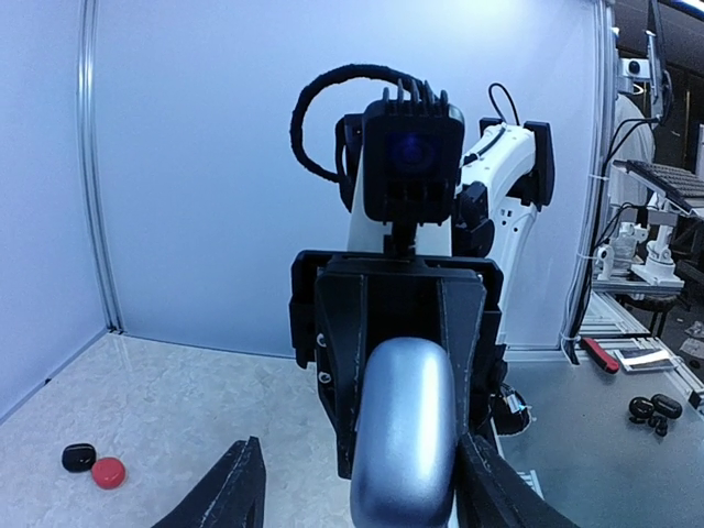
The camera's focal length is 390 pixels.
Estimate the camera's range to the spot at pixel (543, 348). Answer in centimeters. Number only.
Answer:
73.0
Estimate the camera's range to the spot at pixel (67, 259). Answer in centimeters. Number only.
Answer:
66.6
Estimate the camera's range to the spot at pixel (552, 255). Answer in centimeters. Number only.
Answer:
67.6
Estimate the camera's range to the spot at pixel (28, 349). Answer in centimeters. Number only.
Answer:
54.8
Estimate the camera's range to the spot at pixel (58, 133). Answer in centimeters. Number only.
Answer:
59.9
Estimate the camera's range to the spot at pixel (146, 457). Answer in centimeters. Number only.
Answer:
44.6
